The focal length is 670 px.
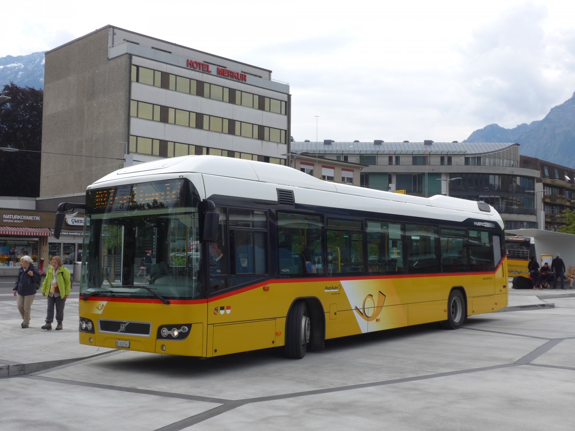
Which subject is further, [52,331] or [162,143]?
[162,143]

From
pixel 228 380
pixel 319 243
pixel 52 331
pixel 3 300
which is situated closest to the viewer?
pixel 228 380

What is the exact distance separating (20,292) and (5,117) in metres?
48.6

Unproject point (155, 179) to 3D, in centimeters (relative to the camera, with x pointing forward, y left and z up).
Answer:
(972, 191, 52)

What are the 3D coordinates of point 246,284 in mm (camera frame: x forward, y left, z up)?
(9969, 615, -1021)

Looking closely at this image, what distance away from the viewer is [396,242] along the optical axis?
551 inches

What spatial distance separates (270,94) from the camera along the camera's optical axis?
60.0 meters

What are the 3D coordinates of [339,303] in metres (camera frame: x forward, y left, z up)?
(12.09, -0.94, -1.59)

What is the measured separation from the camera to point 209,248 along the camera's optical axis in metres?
9.35

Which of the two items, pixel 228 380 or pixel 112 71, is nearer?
pixel 228 380

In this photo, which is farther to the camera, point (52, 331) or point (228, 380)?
point (52, 331)

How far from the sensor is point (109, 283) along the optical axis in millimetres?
9859

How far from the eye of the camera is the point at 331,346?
13016mm

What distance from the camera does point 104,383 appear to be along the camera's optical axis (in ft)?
30.0

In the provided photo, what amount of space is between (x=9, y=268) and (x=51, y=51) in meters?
23.3

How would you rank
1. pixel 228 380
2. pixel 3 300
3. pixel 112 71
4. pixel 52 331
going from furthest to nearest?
pixel 112 71 → pixel 3 300 → pixel 52 331 → pixel 228 380

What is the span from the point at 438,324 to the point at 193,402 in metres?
9.89

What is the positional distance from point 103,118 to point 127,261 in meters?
43.9

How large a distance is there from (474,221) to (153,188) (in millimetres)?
10003

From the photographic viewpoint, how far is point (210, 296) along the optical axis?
30.5 ft

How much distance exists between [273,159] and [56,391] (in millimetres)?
51939

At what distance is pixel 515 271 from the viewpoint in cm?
4647

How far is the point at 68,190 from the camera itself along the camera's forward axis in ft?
176
